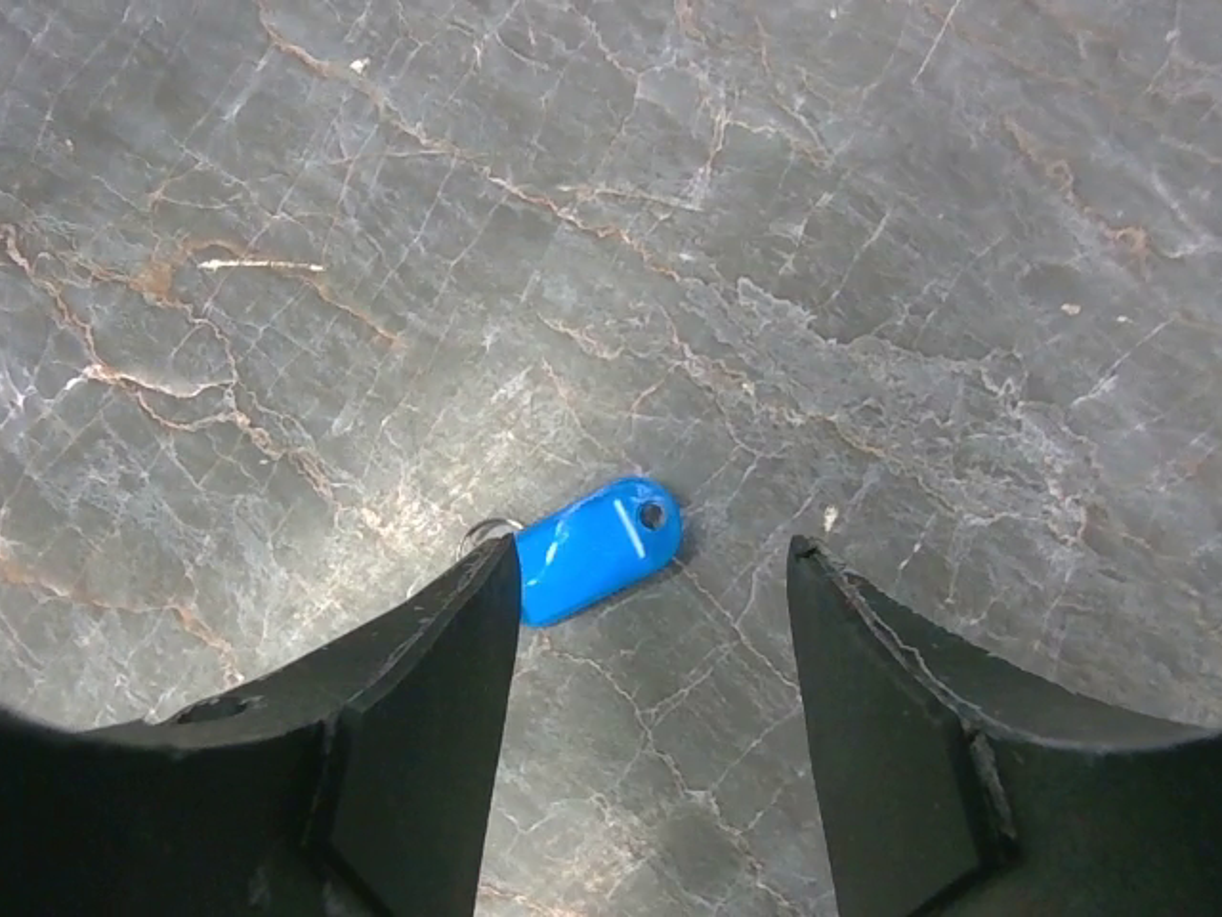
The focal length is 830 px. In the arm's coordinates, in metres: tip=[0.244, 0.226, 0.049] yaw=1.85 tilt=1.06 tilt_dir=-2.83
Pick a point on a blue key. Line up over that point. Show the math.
Blue key: pixel (600, 545)
Spot straight below the gripper: (664, 562)
Error right in the picture ≈ -0.013 m
Error up in the picture ≈ 0.004 m
Picture right, in the arm's axes = (cos(yaw), sin(yaw)) = (cos(1.85), sin(1.85)) = (-0.276, 0.961)
Picture up, in the arm's axes = (-sin(yaw), cos(yaw)) = (-0.961, -0.276)
Move = error right · picture right + error up · picture up = -0.013 · (-0.276, 0.961) + 0.004 · (-0.961, -0.276) = (0.000, -0.014) m
New position = tip + move = (0.244, 0.226) + (0.000, -0.014) = (0.244, 0.212) m
Distance to move = √(0.000² + (-0.014)²) = 0.014 m
Lined up already (within 0.02 m)? 0.014 < 0.02, so yes
